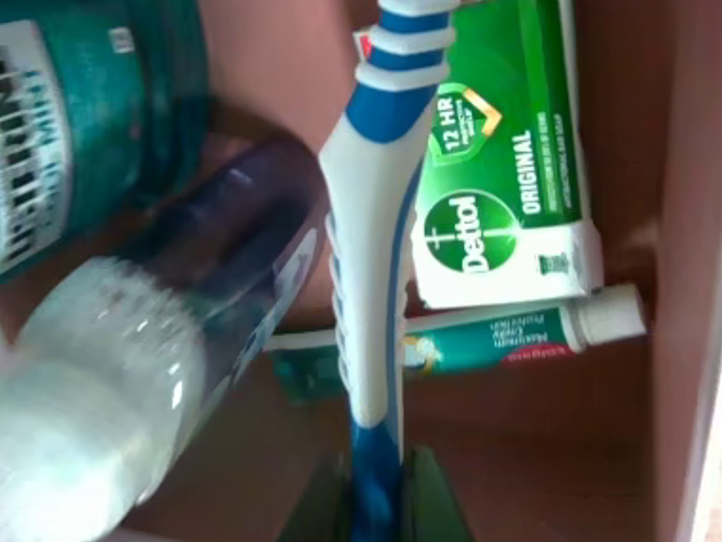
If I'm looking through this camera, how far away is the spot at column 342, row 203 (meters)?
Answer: 0.073 m
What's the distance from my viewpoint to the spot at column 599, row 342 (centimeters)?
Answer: 19.5 cm
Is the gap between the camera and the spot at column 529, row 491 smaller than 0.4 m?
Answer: Yes
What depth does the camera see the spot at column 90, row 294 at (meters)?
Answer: 0.139 m
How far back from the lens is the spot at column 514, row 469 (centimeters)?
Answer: 23.2 cm
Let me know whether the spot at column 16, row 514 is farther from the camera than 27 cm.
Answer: No
